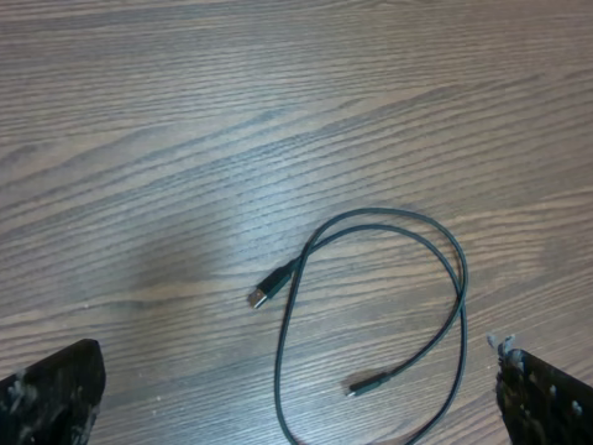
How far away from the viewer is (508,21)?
0.38m

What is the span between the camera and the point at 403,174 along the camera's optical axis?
352mm

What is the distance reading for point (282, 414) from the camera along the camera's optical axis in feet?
1.06

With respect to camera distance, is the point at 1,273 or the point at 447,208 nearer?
the point at 1,273

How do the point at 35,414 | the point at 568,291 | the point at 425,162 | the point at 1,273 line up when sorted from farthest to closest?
the point at 568,291, the point at 425,162, the point at 1,273, the point at 35,414

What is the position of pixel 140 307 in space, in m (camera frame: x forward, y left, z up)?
(0.306, 0.118, -0.064)

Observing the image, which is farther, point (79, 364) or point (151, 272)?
point (151, 272)

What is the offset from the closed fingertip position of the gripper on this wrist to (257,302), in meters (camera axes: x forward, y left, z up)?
(0.223, 0.032, -0.029)

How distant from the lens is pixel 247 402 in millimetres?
319

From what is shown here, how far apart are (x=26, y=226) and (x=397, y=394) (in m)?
0.32

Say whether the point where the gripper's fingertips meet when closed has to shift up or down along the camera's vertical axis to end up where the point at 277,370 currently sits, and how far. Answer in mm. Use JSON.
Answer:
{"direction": "down", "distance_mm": 85}

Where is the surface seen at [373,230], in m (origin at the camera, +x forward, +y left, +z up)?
(0.344, -0.067, -0.007)

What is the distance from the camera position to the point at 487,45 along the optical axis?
373 mm

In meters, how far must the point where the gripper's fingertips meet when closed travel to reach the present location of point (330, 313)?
0.24

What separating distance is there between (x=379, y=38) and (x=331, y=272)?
0.21 metres

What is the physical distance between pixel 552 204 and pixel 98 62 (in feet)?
1.38

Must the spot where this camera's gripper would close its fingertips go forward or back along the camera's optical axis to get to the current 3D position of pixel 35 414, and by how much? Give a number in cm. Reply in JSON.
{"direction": "back", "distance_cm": 2.3}

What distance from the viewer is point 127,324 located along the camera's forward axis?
0.998 ft

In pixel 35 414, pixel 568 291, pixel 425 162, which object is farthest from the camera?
pixel 568 291

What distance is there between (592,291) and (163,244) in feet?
1.33

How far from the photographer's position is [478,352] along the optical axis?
360 millimetres

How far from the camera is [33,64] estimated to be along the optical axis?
0.30 metres

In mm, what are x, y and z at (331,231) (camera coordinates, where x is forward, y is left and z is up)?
(337, -30, -8)

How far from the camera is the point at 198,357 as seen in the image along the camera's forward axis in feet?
1.03

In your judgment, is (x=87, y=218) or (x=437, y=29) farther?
(x=437, y=29)

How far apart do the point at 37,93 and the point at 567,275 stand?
0.48 metres

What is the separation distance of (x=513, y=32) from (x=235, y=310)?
0.37 metres
